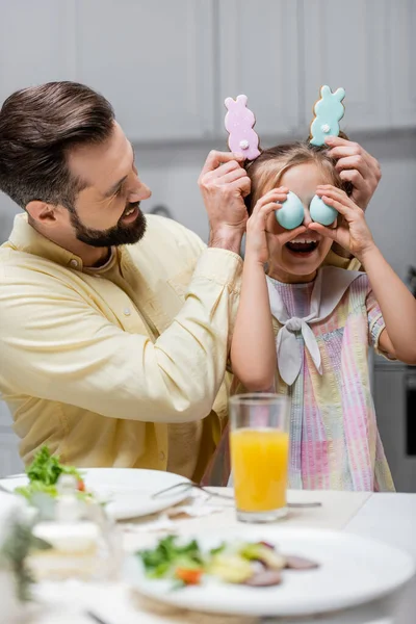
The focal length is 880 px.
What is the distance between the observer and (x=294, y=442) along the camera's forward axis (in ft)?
5.07

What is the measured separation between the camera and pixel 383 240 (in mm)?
3146

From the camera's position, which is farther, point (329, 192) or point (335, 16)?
point (335, 16)

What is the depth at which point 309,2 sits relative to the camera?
10.5 feet

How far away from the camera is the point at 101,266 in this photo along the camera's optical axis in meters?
1.68

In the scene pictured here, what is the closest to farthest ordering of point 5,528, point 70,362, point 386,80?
point 5,528 < point 70,362 < point 386,80

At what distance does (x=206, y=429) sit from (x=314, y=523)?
0.71 meters

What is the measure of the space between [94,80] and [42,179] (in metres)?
2.00

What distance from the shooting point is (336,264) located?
1.75 m

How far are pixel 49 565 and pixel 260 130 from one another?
266 cm

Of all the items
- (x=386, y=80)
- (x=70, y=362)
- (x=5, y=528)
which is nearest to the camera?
(x=5, y=528)

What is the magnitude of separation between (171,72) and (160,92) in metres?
0.08

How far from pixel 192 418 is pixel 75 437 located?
9.9 inches

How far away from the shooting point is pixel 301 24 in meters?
3.21

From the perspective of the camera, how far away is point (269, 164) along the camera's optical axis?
5.23ft

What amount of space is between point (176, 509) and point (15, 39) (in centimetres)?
291

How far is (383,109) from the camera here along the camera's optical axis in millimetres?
3133

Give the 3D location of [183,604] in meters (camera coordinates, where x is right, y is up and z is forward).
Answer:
(-0.02, -0.24, 0.71)

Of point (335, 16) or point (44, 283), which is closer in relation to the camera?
point (44, 283)

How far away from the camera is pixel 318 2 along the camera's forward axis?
318 centimetres

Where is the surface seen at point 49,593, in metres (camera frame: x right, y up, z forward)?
(-0.14, -0.25, 0.78)

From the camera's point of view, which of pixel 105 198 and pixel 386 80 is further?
pixel 386 80

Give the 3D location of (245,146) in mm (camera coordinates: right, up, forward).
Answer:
(69, 301, 1597)
